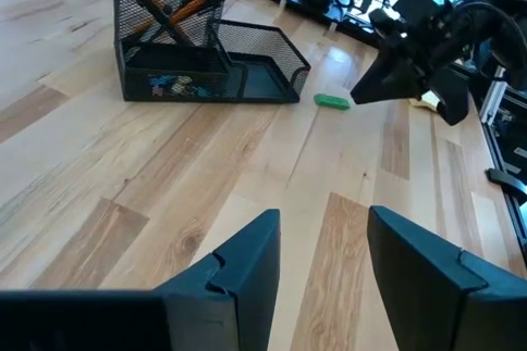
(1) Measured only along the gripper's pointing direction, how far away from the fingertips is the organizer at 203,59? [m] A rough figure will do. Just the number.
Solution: 0.34
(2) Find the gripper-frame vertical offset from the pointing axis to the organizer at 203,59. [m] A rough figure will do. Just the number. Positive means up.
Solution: 0.03
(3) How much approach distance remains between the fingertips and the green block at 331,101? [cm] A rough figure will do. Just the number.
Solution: 39
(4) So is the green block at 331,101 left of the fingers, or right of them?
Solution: right
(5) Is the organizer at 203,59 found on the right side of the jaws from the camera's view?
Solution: no
